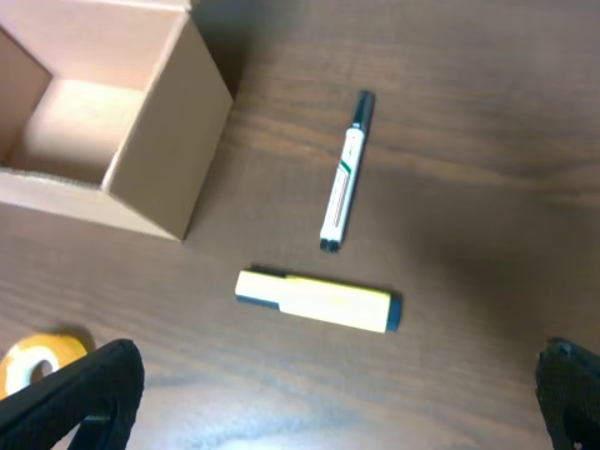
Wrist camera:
wondering how long the yellow-and-black marker @ (355,306) is
(in cm) Roughly is fine. 12
How far is the tape roll @ (58,349) from me, looking through this camera? (in cm) Roughly is fine. 29
How far would I have to move to get from the yellow-and-black marker @ (355,306) to the tape roll @ (58,349) in a straight line? (in cm) Roughly is fine. 21
